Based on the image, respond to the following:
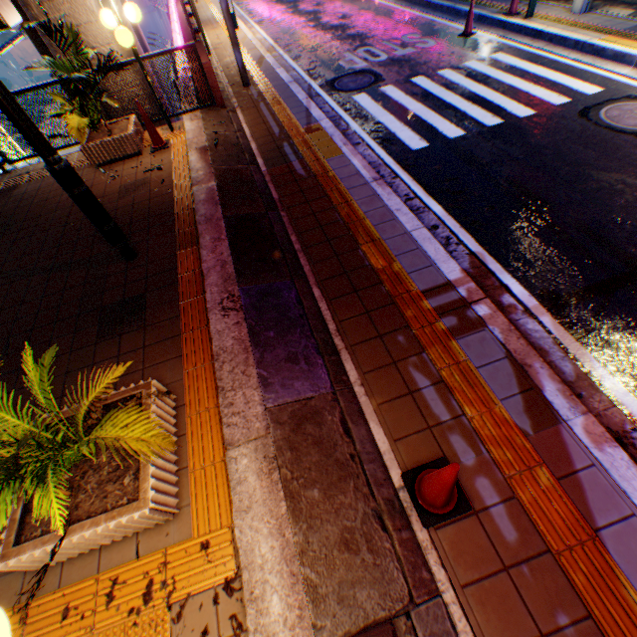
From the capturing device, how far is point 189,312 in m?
3.76

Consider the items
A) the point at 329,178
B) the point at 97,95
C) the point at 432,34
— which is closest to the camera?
the point at 329,178

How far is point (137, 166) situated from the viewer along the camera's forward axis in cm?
638

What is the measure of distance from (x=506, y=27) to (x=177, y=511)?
43.6 ft

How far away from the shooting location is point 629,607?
77.7 inches

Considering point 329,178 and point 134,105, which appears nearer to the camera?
point 329,178

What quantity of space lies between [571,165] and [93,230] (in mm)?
7710

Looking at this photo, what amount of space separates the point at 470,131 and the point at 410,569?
6916mm

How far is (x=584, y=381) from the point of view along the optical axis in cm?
301

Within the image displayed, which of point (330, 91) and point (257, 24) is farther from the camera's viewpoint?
point (257, 24)

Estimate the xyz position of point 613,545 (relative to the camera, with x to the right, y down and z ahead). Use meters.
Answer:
(1.99, 1.54, 2.15)

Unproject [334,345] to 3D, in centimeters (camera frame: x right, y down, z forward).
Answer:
(18, 29, 343)

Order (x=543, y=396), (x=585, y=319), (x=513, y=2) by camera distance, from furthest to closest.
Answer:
(x=513, y=2), (x=585, y=319), (x=543, y=396)

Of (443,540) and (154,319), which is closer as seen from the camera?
(443,540)

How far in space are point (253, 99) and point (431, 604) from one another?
32.8 feet

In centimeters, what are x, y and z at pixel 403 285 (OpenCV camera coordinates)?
(101, -39, 376)

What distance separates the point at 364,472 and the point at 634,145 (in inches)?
260

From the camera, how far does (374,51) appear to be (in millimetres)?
9703

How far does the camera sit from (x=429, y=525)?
2350mm

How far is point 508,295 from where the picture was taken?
3719mm

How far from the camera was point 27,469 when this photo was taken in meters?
2.00

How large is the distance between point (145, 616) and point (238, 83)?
11.3 metres

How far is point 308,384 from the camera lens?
3.06 metres
